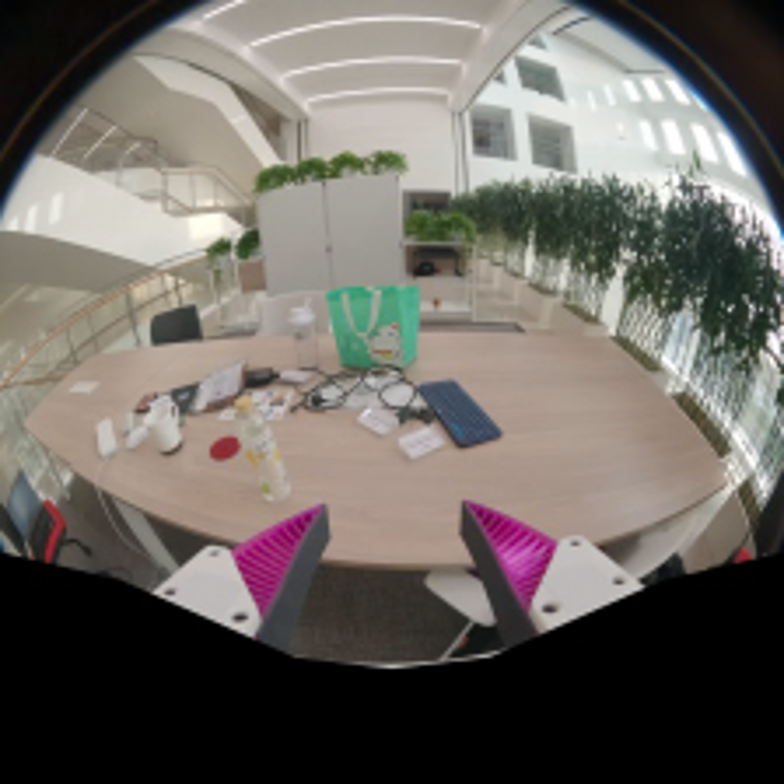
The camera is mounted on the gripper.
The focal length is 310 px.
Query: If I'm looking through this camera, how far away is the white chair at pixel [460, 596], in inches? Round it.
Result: 16 in.
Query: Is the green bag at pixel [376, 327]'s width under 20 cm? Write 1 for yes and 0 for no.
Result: 0
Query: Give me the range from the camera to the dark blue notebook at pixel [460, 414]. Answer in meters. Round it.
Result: 0.75 m.
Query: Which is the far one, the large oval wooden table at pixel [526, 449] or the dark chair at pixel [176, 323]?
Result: The dark chair.
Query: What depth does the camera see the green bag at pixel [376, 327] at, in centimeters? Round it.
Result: 91 cm.
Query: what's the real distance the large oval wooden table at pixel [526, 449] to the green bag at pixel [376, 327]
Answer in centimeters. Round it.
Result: 55 cm.
